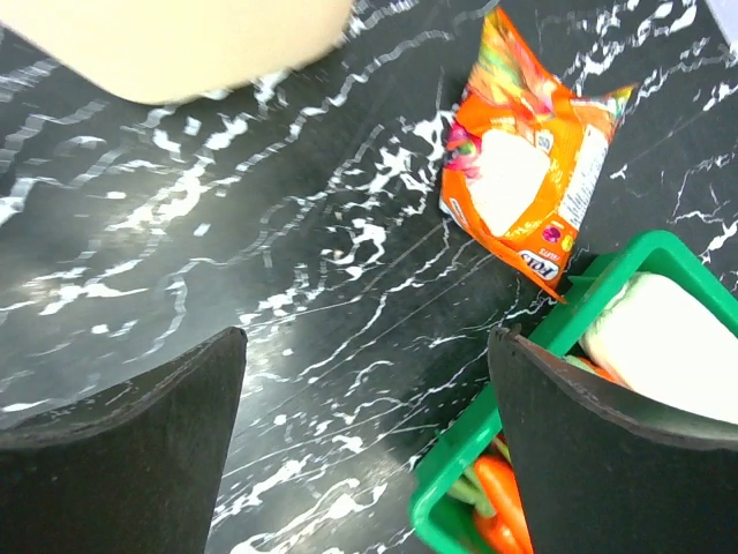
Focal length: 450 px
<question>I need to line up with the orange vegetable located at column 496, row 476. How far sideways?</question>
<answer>Right 0.08 metres.</answer>
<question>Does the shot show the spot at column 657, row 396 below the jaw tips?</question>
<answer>Yes.</answer>
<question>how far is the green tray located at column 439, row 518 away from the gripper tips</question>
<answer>0.20 metres.</answer>
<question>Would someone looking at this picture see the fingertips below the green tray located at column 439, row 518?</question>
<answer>No.</answer>
